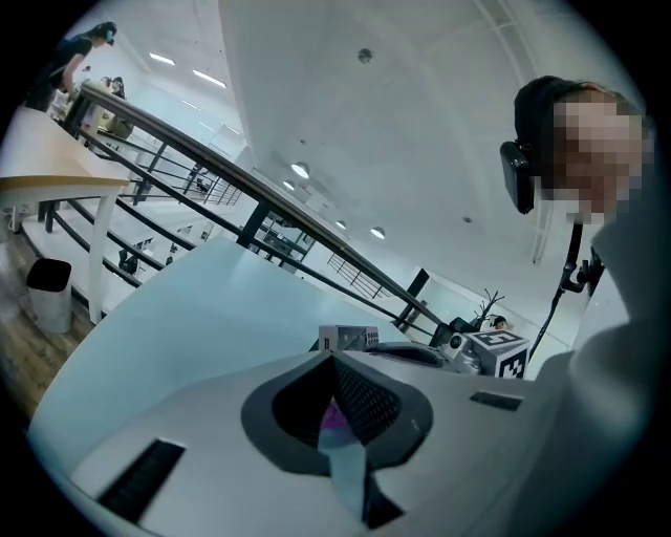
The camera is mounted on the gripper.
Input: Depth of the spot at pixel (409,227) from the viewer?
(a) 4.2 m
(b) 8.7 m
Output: (a) 4.2 m
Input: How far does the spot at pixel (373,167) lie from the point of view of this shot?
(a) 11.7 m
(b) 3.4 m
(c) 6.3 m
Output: (b) 3.4 m
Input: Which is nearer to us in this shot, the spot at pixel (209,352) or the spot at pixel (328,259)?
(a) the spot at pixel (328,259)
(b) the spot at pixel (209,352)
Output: (b) the spot at pixel (209,352)
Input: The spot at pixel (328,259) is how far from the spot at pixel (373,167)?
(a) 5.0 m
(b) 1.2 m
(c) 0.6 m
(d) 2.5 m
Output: (a) 5.0 m
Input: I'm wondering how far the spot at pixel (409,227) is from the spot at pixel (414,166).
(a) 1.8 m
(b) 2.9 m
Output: (a) 1.8 m
